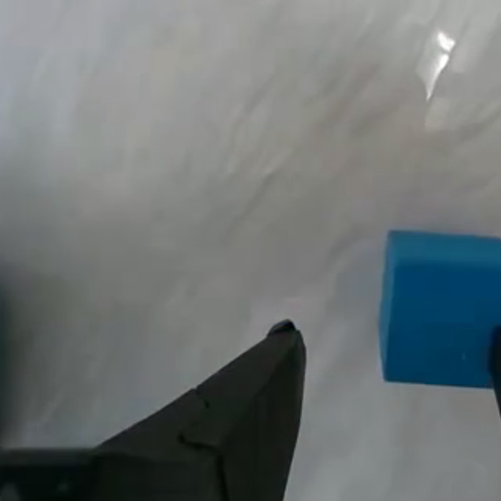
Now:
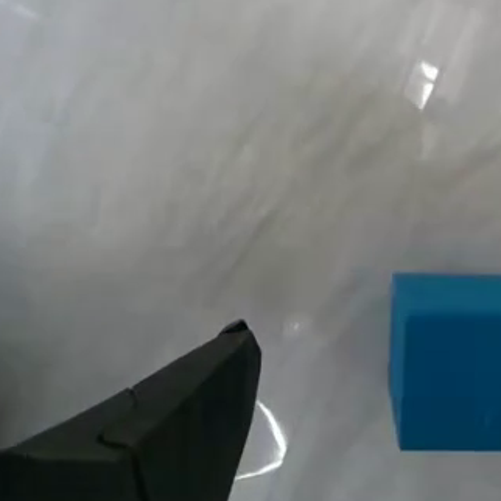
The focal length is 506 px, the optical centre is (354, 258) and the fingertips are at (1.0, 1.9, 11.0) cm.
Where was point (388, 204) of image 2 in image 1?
[387, 167]
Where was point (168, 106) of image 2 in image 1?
[188, 69]
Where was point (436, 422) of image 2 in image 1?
[418, 359]
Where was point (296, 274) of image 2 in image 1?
[298, 229]
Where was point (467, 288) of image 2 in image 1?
[452, 244]
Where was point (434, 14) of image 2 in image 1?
out of view
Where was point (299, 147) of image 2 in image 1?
[307, 111]
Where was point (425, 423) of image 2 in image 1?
[409, 360]
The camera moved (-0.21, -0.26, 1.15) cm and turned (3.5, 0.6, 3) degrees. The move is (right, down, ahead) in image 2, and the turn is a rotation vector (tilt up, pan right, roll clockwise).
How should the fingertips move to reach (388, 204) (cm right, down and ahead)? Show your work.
Same point in image 1: (387, 167)
Lens distortion: small
Without the rotation = (387, 167) rotated by (-3.5, -0.6, -3) degrees = (377, 197)
Disparity in x = 377 − 388 = -11 px
Pixels from centre = 377 − 354 = 23 px
Depth = (focal length × move right − pixels from centre × move ahead) / disparity = (506 × (-0.21) − 23 × 1.15) / (-11) = (-106.26 − 26.45) / (-11) = -132.71 / (-11) = 12.1 cm
Right of the camera = (x − centre x) × depth / focal length = (388 − 354) × 12.1 / 506 = 0.8 cm
Down from the camera = (y − centre y) × depth / focal length = (204 − 258) × 12.1 / 506 = -1.3 cm
From the fingertips = (right, down, depth) − fingertips = (0.8, -1.3, 12.1) − (1.0, 1.9, 11.0) = (-0.2, -3.2, 1.1) cm
Is that point where the fingertips would close? no
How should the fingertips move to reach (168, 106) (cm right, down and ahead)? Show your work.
Same point in image 1: (188, 69)
Lens distortion: small
Without the rotation = (188, 69) rotated by (-3.5, -0.6, -3) degrees = (177, 112)
Disparity in x = 177 − 168 = 9 px, too small to triangulate
Estimated depth ≈ 10.8 cm
Right of the camera = (x − centre x) × depth / focal length = (168 − 354) × 10.8 / 506 = -4.0 cm
Down from the camera = (y − centre y) × depth / focal length = (106 − 258) × 10.8 / 506 = -3.2 cm
From the fingertips = (right, down, depth) − fingertips = (-4.0, -3.2, 10.8) − (1.0, 1.9, 11.0) = (-5.0, -5.1, -0.2) cm
Is that point where the fingertips would close? no
